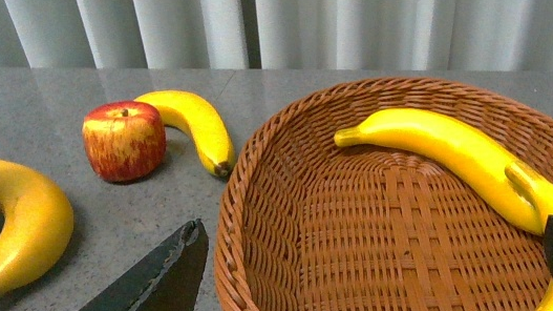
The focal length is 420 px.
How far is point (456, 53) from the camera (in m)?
0.645
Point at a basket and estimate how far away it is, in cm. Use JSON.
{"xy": [364, 265], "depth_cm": 27.7}
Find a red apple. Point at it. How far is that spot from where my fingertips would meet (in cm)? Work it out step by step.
Where the fingertips would meet: pixel (362, 228), depth: about 10.0 cm
Red apple: pixel (122, 131), depth: about 35.4 cm
Ahead = object depth - fingertip depth = 35.4 - 10.0 = 25.4 cm
Right of the fingertips: about -18.4 cm
Down from the fingertips: about -2.5 cm
Distance = sqrt(ahead^2 + right^2 + down^2) = sqrt(25.4^2 + (-18.4)^2 + (-2.5)^2) = 31.5 cm
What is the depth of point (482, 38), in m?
0.627
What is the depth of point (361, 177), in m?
0.361
